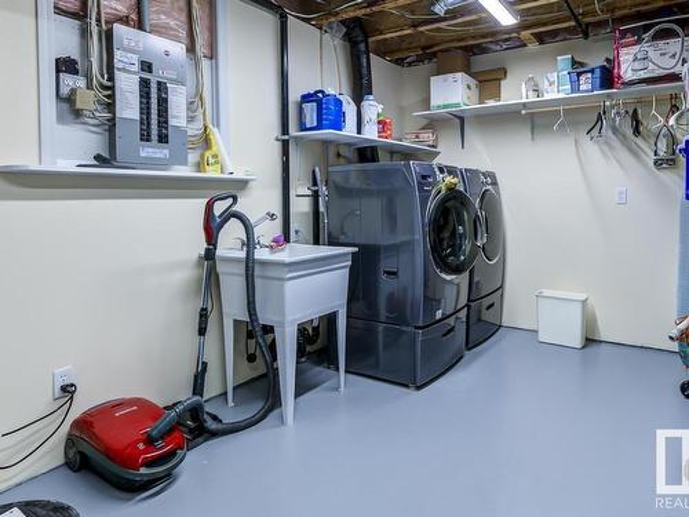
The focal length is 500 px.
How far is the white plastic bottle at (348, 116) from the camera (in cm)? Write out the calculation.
Opposite edges: (346, 94), (351, 133)
Real size ≈ 27.9 cm
Size in the image = √((351 − 346)² + (133 − 94)²) = 39 px
Distance from the camera = focal length × real size ÷ size in the image = 500 × 27.9 ÷ 39 = 357.7 cm
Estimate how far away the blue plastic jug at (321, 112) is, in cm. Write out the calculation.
Opposite edges: (299, 112), (343, 112)
Real size ≈ 29.5 cm
Size in the image = 343 − 299 = 44 px
Distance from the camera = focal length × real size ÷ size in the image = 500 × 29.5 ÷ 44 = 335.2 cm
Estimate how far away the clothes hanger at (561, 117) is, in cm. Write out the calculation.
Opposite edges: (560, 106), (566, 130)
Real size ≈ 20.1 cm
Size in the image = √((566 − 560)² + (130 − 106)²) = 25 px
Distance from the camera = focal length × real size ÷ size in the image = 500 × 20.1 ÷ 25 = 402.0 cm
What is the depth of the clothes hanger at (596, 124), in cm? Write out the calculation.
Opposite edges: (605, 102), (587, 137)
Real size ≈ 30.0 cm
Size in the image = √((605 − 587)² + (137 − 102)²) = 39 px
Distance from the camera = focal length × real size ÷ size in the image = 500 × 30.0 ÷ 39 = 384.6 cm
